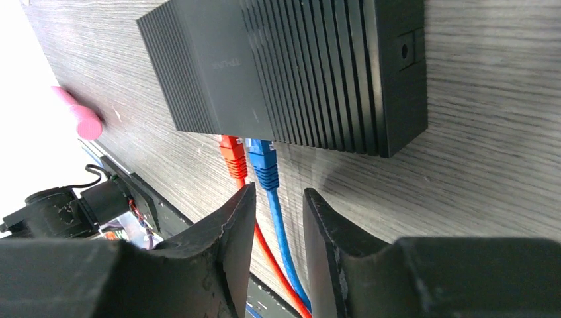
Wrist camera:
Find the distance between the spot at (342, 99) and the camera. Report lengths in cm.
8.5 cm
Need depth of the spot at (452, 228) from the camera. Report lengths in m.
0.108 m
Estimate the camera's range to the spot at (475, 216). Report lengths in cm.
10.0 cm
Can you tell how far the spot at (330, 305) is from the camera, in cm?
6.4 cm
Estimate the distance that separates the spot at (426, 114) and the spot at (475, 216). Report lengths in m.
0.041 m
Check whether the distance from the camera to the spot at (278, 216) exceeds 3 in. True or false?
true
